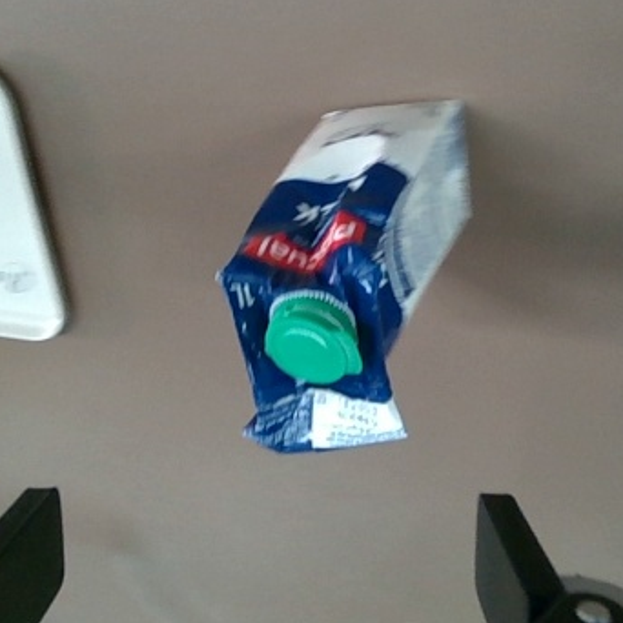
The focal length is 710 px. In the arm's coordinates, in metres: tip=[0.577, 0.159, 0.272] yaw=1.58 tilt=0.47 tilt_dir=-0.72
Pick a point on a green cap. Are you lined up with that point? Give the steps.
Green cap: at (312, 343)
Spot straight below the gripper: (356, 350)
Gap right in the image ≈ -0.013 m
Gap up in the image ≈ 0.003 m
Image right, in the arm's axes = (cos(yaw), sin(yaw)) = (cos(1.58), sin(1.58)) = (-0.009, 1.000)
Image up, in the arm's axes = (-sin(yaw), cos(yaw)) = (-1.000, -0.009)
Move = gap right * image right + gap up * image up = -0.013 * (-0.009, 1.000) + 0.003 * (-1.000, -0.009) = (-0.003, -0.013) m
New position = tip + move = (0.577, 0.159) + (-0.003, -0.013) = (0.574, 0.146) m
Distance to move = sqrt((-0.003)^2 + (-0.013)^2) = 0.013 m
Lined up (within 0.02 m)? 0.013 < 0.02, so yes
